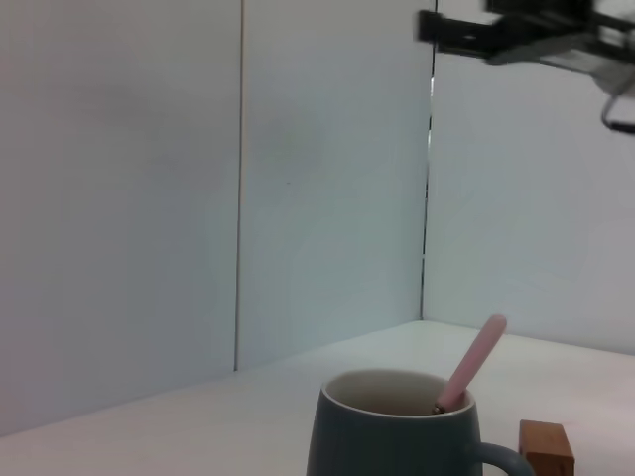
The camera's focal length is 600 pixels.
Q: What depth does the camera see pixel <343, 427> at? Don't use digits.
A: twenty-nine centimetres
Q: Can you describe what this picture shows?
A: A dark grey-green mug holding a pink stick-like utensil stands on a white surface beside a small brown block, with pale panels behind and a blurry dark object at the upper right.
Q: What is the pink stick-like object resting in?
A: It is resting in the dark mug.
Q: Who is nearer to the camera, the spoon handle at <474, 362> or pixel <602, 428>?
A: the spoon handle at <474, 362>
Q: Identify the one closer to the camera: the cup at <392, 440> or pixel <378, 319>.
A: the cup at <392, 440>
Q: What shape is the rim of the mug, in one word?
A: Round
